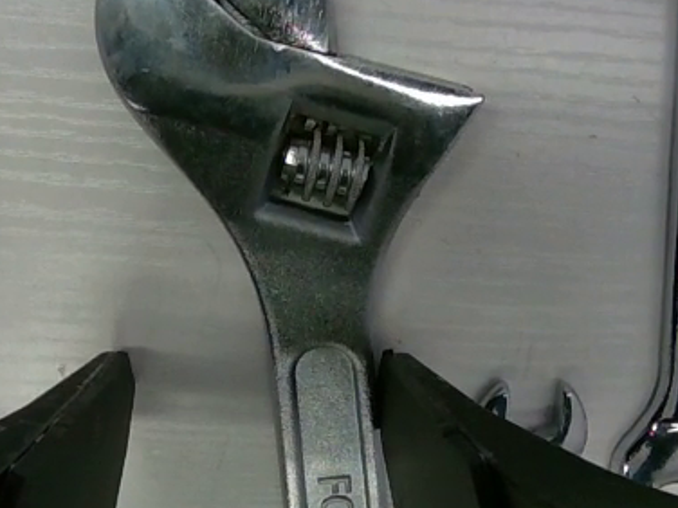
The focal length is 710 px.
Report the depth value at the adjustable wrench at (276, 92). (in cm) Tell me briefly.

The adjustable wrench at (276, 92) sits about 11.9 cm away.

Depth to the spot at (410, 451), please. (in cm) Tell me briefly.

Looks like 11.8 cm.

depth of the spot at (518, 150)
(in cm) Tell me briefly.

13.9 cm or so.

